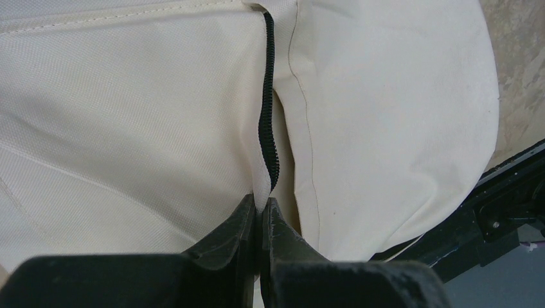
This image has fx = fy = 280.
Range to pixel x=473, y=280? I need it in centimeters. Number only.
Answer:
40.9
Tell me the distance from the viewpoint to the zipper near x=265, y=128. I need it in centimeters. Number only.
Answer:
16.6
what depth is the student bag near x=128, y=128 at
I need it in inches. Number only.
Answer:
6.1
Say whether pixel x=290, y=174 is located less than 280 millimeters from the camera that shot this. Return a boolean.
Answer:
True
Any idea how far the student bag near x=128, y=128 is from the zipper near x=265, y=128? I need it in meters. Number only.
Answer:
0.077
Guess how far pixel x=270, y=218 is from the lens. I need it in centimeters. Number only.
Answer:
10.7
